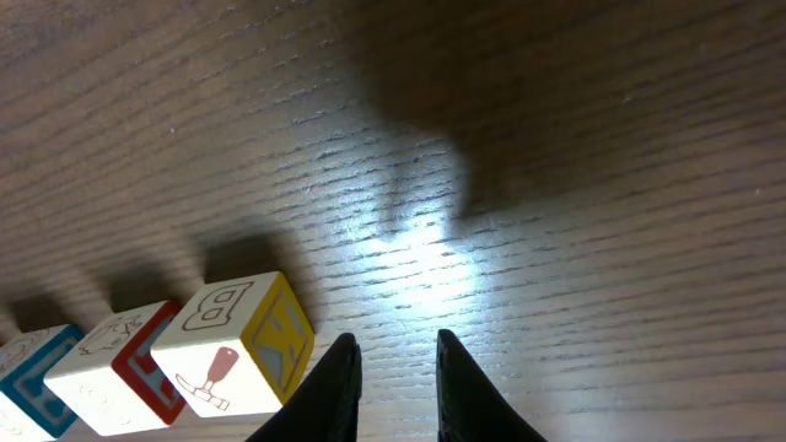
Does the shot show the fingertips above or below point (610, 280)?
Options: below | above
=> below
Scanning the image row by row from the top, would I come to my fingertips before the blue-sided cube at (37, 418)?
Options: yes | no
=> yes
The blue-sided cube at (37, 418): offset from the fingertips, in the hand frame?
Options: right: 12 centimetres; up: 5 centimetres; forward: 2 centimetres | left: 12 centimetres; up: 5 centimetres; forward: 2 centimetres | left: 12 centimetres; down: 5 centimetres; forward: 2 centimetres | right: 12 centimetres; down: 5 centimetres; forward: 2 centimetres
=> left: 12 centimetres; down: 5 centimetres; forward: 2 centimetres
